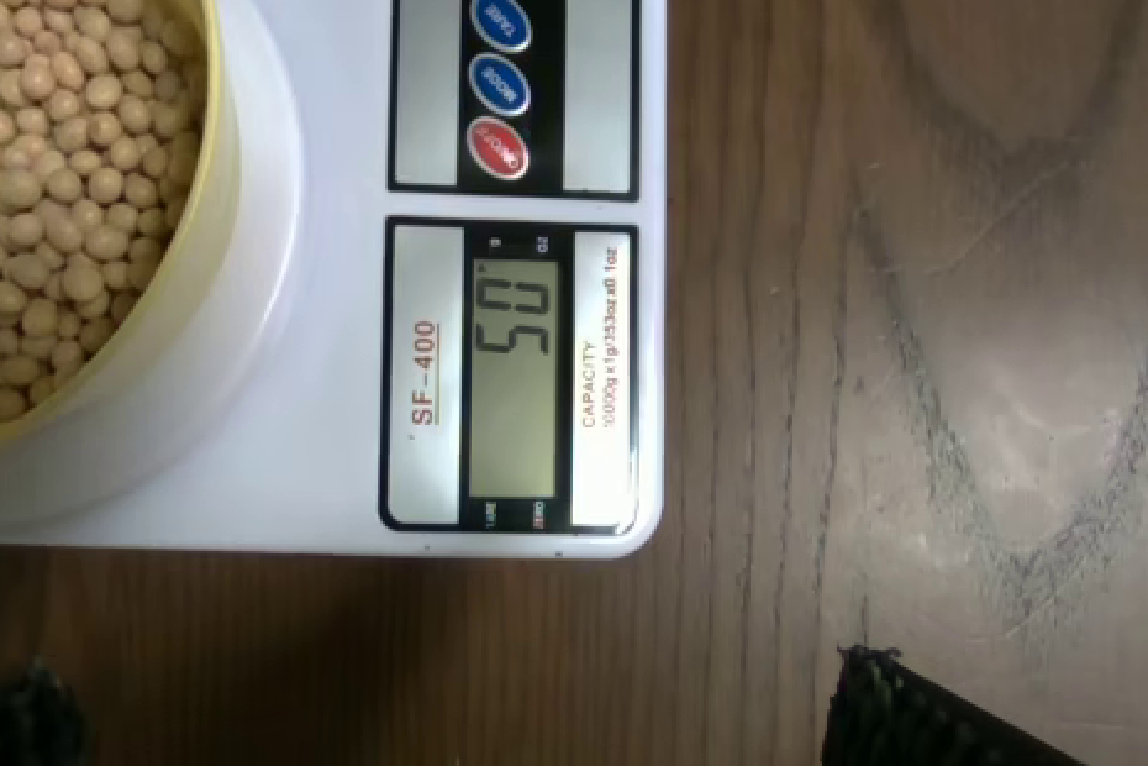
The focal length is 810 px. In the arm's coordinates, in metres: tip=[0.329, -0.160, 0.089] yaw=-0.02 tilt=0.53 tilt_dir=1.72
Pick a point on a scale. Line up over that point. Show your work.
Scale: at (398, 401)
Spot straight below the gripper: (493, 596)
Error right in the picture ≈ -0.019 m
Error up in the picture ≈ 0.044 m
Picture right, in the arm's axes = (cos(yaw), sin(yaw)) = (cos(-0.02), sin(-0.02)) = (1.000, -0.020)
Picture up, in the arm's axes = (-sin(yaw), cos(yaw)) = (0.020, 1.000)
Move = error right × picture right + error up × picture up = -0.019 × (1.000, -0.020) + 0.044 × (0.020, 1.000) = (-0.018, 0.044) m
Goal = tip + move = (0.329, -0.160) + (-0.018, 0.044) = (0.311, -0.116) m
Distance to move = √((-0.018)² + 0.044²) = 0.048 m
Lined up already (within 0.02 m)? 0.048 ≥ 0.02, so no
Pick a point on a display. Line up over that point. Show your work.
Display: at (514, 342)
Spot straight below the gripper: (493, 596)
Error right in the picture ≈ 0.006 m
Error up in the picture ≈ 0.057 m
Picture right, in the arm's axes = (cos(yaw), sin(yaw)) = (cos(-0.02), sin(-0.02)) = (1.000, -0.020)
Picture up, in the arm's axes = (-sin(yaw), cos(yaw)) = (0.020, 1.000)
Move = error right × picture right + error up × picture up = 0.006 × (1.000, -0.020) + 0.057 × (0.020, 1.000) = (0.007, 0.057) m
Goal = tip + move = (0.329, -0.160) + (0.007, 0.057) = (0.336, -0.103) m
Distance to move = √(0.007² + 0.057²) = 0.057 m
Lined up already (within 0.02 m)? 0.057 ≥ 0.02, so no
